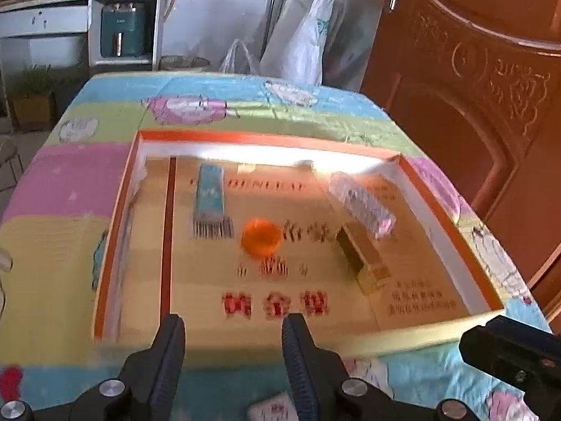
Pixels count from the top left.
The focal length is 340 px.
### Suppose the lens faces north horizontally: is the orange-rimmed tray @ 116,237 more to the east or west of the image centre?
West

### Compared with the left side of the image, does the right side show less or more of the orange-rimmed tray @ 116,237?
Less

